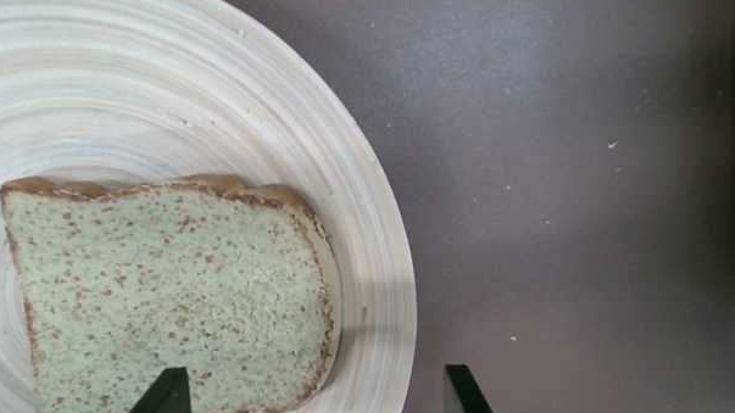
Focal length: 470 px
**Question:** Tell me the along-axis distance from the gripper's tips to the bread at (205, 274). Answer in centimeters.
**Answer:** About 4 centimeters.

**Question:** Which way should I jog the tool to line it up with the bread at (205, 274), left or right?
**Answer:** Left, I think.

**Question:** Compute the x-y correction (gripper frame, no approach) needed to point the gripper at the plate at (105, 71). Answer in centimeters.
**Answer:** To center the plate at (105, 71) on the tool axis, the gripper moves 9 centimeters to the left and 11 centimeters up.

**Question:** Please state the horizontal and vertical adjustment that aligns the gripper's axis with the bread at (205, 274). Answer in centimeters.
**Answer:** Go 5 centimeters to the left and 3 centimeters up.

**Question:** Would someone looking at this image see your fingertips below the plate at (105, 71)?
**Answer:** Yes.

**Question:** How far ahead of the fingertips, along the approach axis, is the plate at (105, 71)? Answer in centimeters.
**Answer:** Around 4 centimeters to go.

